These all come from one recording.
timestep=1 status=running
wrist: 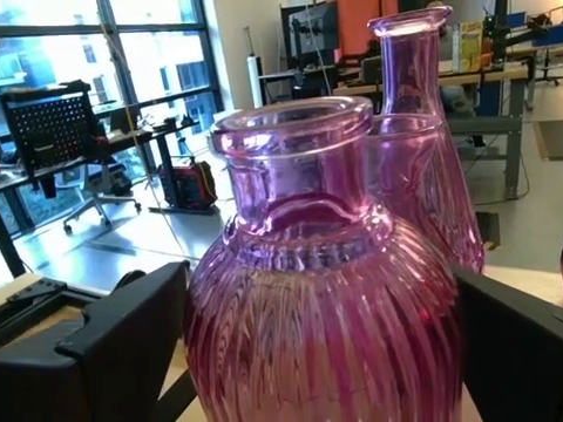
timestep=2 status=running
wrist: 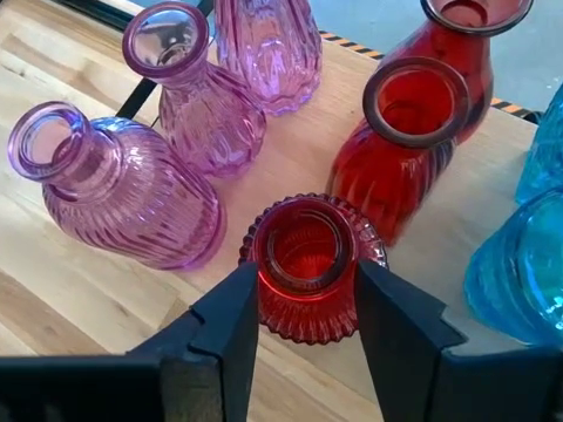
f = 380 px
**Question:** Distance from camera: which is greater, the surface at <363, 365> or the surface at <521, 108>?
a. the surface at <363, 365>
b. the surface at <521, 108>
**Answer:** b

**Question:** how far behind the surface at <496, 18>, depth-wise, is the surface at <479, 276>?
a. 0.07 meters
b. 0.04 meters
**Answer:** b

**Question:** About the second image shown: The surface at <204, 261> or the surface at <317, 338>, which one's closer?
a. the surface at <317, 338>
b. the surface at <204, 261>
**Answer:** a

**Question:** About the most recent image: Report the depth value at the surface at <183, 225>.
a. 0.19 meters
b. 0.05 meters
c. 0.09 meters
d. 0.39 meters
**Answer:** a

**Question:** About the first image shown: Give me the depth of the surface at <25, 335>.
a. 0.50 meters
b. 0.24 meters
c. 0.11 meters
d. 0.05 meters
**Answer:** a

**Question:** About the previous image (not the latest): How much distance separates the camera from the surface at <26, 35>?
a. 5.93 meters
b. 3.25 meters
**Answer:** b

